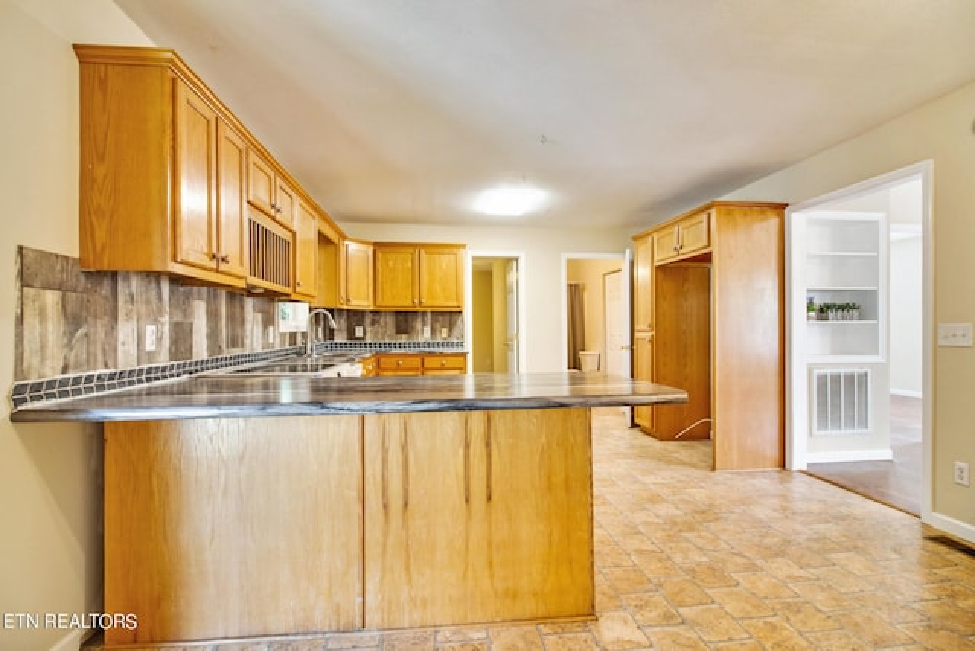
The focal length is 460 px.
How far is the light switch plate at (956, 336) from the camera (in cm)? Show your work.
Edge pixels: (937, 334), (974, 334)
True span ≈ 21.0 cm
Span in pixels = 974 - 937 = 37 px
Depth = focal length · true span / span in pixels = 460 · 21.0 / 37 = 261.1 cm
